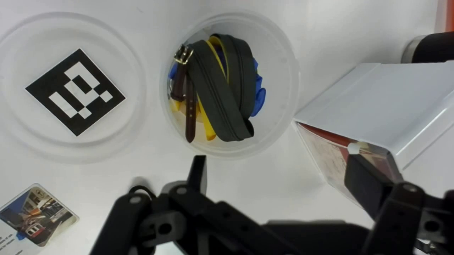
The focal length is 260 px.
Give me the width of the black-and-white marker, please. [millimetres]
58 mm

